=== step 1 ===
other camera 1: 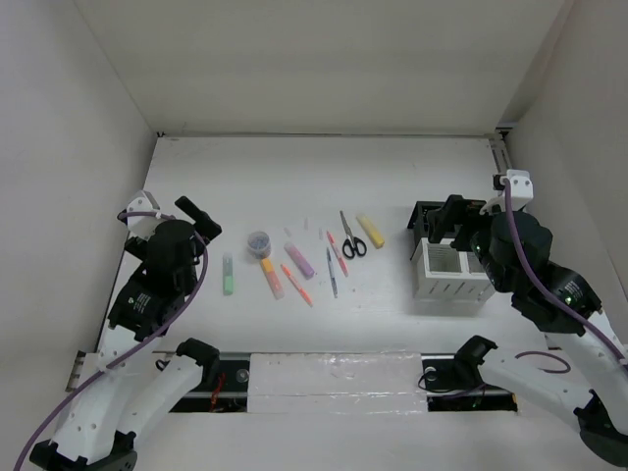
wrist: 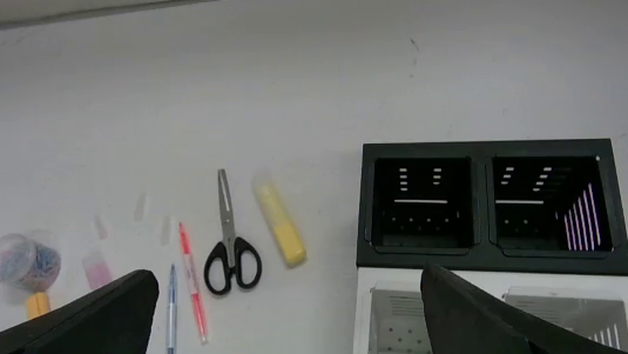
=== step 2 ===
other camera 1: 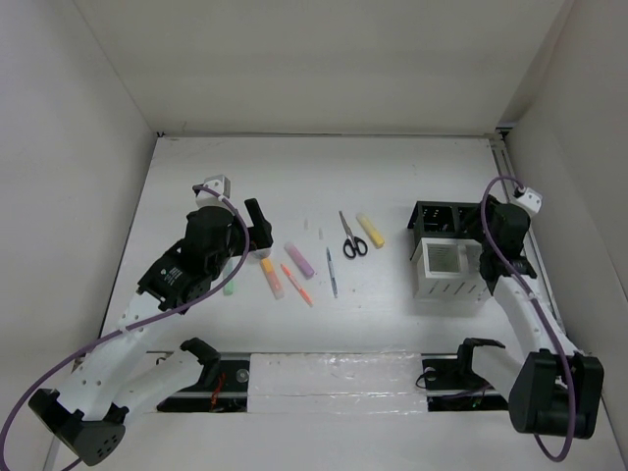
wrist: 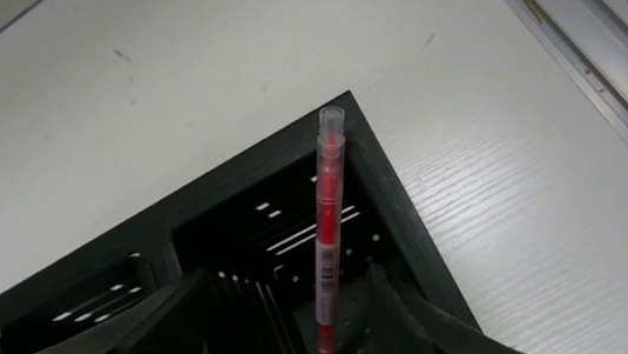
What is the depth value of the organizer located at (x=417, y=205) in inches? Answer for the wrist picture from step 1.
Approximately 17.9 in.
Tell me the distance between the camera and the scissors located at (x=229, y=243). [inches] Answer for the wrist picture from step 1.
Approximately 20.5 in.
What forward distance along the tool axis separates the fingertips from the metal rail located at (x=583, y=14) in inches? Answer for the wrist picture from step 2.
Approximately 8.0 in.
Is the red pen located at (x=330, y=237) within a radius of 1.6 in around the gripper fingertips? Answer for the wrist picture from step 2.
Yep.
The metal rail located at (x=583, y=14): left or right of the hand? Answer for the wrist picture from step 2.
Right.
